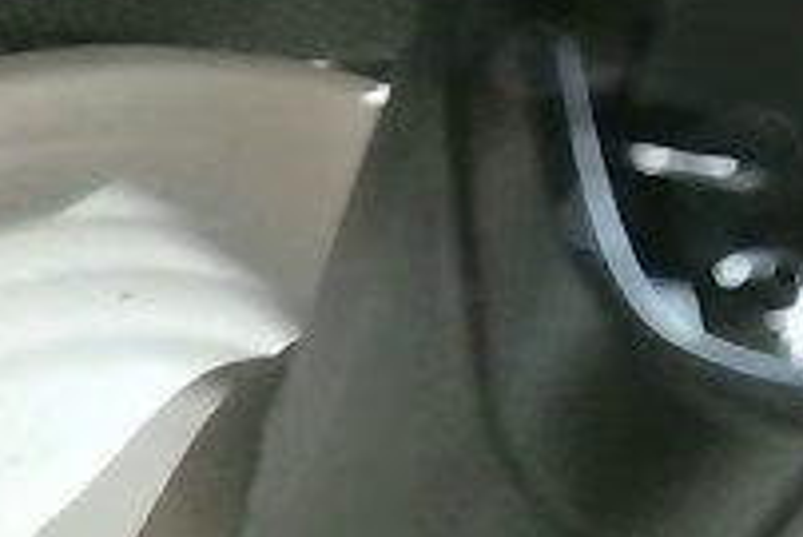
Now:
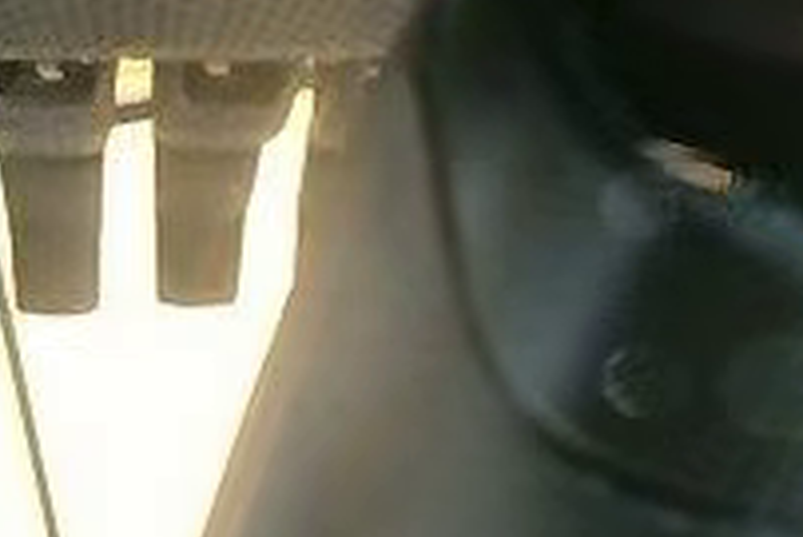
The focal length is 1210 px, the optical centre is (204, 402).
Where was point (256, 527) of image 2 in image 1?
moved
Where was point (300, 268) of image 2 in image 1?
moved
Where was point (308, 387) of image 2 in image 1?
moved
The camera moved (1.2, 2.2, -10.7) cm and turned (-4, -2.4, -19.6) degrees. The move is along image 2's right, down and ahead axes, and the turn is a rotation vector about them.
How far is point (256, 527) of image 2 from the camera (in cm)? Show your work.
Match in image 1: it moved, so can't triangulate
Estimated depth ≈ 6.6 cm
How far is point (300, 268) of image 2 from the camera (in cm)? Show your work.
Match in image 1: it moved, so can't triangulate
Estimated depth ≈ 6.4 cm
